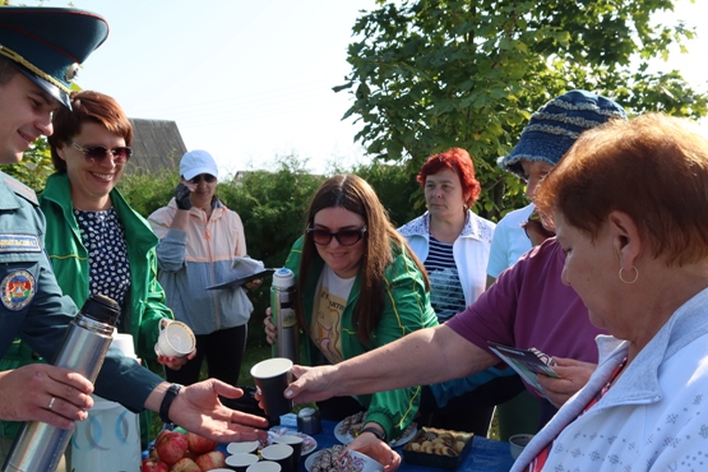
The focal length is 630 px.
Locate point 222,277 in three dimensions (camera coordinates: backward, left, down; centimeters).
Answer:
(-558, 117, 37)

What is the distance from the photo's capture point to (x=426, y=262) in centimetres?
465

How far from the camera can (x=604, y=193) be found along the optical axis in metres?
1.28

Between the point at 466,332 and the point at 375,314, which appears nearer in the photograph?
the point at 466,332

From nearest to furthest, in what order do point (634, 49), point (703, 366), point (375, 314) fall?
1. point (703, 366)
2. point (375, 314)
3. point (634, 49)

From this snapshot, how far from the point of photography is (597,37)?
662 centimetres

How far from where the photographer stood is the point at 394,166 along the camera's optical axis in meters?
9.75

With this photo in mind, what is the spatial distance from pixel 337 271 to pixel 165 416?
1206 mm

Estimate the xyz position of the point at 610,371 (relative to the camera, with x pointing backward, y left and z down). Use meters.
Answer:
(-1.48, -0.59, 0.31)

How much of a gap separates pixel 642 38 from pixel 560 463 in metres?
6.67

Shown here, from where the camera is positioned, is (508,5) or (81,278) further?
(508,5)

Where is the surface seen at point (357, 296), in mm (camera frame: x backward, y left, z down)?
(-3039, -17, 293)

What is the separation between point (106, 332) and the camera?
5.69 feet

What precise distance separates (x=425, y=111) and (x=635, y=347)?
182 inches

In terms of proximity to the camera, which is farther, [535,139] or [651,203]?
[535,139]

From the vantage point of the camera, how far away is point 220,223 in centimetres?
569

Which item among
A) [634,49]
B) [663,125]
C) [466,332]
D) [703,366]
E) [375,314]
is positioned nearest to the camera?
[703,366]

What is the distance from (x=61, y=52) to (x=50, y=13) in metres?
0.13

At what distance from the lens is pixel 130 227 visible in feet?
10.7

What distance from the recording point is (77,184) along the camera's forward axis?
3.10 m

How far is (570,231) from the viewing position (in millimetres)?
1368

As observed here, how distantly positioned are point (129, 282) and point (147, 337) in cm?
29

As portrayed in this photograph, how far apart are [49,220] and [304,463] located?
165cm
